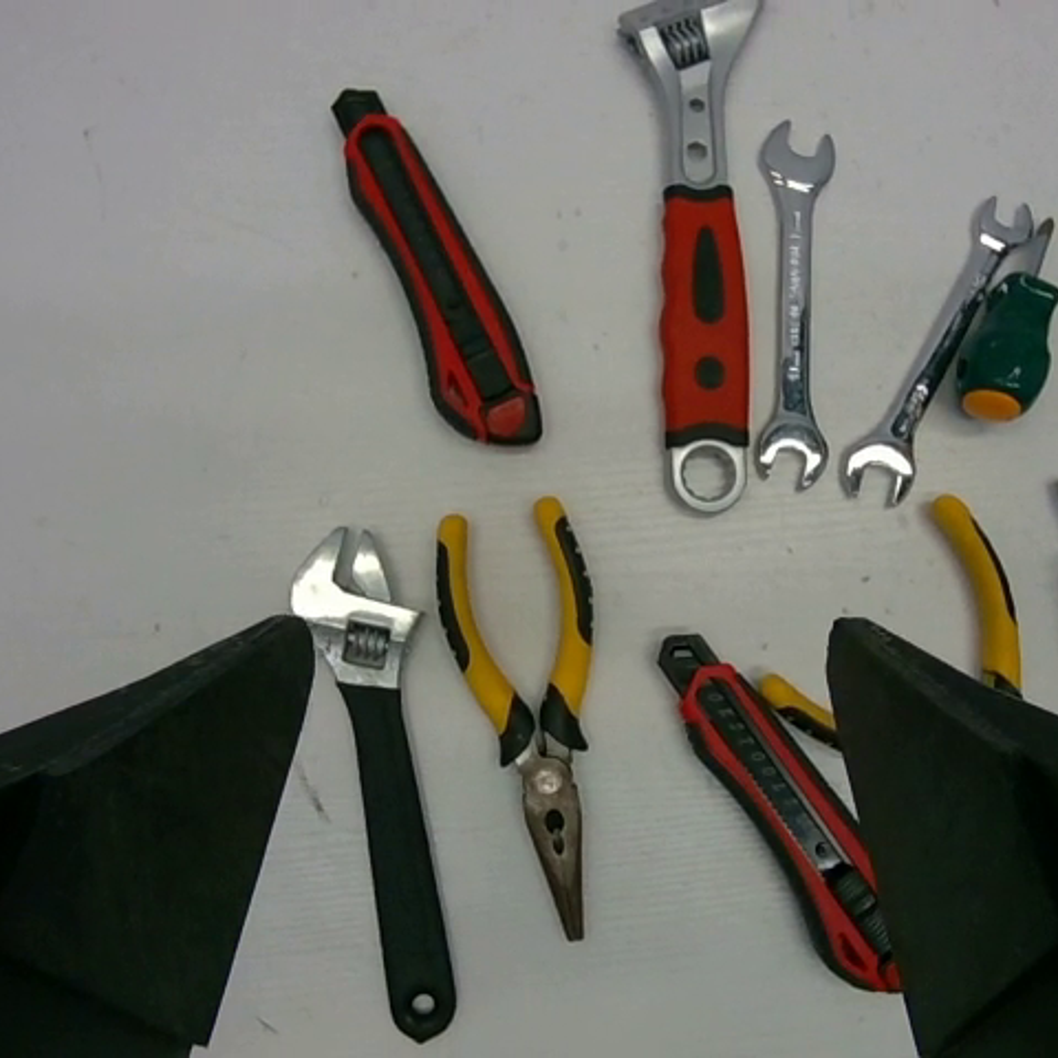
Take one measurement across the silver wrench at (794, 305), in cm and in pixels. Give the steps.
Real size ~ 12.8 cm
Endpoints: (793, 450), (797, 155)
Apparent size = sqrt((797 - 793)**2 + (450 - 155)**2) = 295 px
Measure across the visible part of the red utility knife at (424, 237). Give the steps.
Real size ~ 15.4 cm
Endpoints: (367, 92), (505, 445)
Apparent size = sqrt((505 - 367)**2 + (445 - 92)**2) = 379 px
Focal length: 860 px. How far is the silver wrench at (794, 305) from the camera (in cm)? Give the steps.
Distance = focal length * real size / apparent size = 860 * 12.8 / 295 = 37.3 cm
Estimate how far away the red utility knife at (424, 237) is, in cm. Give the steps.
Distance = focal length * real size / apparent size = 860 * 15.4 / 379 = 34.9 cm
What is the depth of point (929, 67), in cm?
37.5
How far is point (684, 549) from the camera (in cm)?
34.3
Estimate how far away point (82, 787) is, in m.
0.085
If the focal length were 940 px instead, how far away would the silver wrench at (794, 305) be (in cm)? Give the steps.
Distance = focal length * real size / apparent size = 940 * 12.8 / 295 = 40.8 cm
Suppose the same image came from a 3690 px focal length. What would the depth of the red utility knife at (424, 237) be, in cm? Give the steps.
Distance = focal length * real size / apparent size = 3690 * 15.4 / 379 = 149.9 cm
